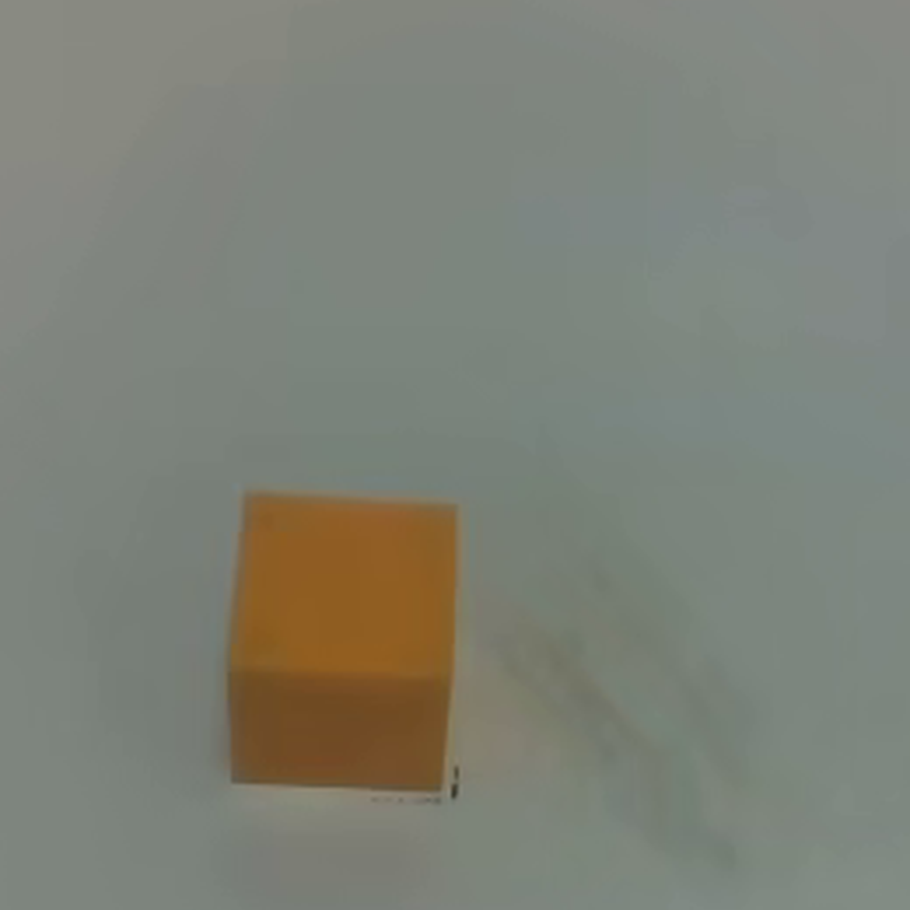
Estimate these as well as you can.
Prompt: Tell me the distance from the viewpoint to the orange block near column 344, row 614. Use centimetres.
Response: 38.3 centimetres.

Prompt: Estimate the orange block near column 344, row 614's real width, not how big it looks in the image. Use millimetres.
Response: 39 millimetres.

